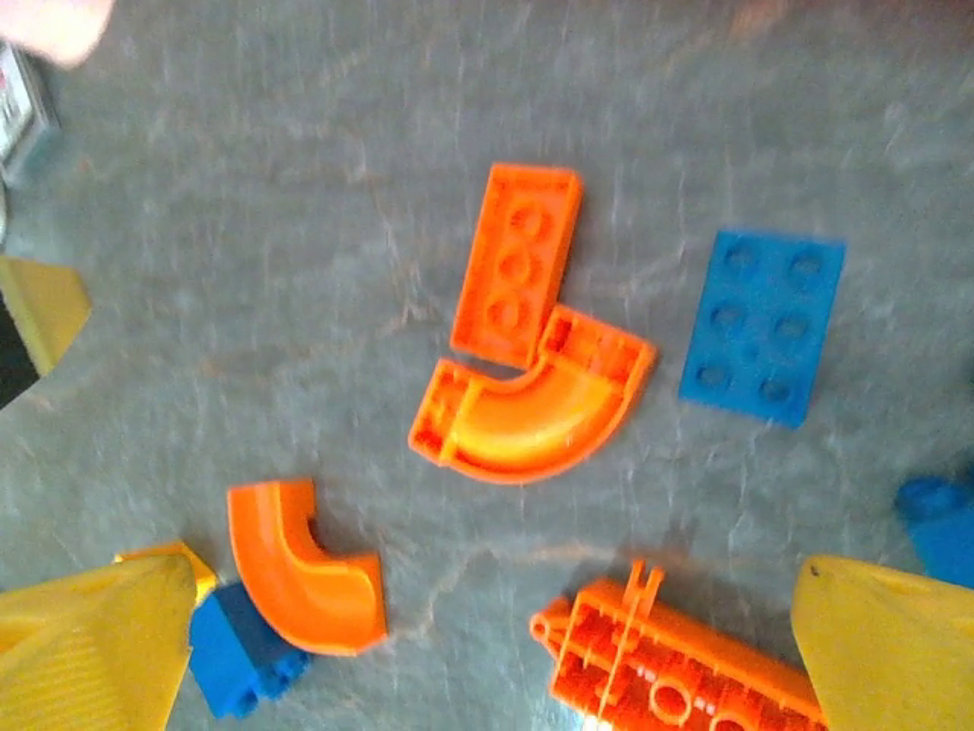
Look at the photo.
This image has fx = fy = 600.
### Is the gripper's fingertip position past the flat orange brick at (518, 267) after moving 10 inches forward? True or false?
true

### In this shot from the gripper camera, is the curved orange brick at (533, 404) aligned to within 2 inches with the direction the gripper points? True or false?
true

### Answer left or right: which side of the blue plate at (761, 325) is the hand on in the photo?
left

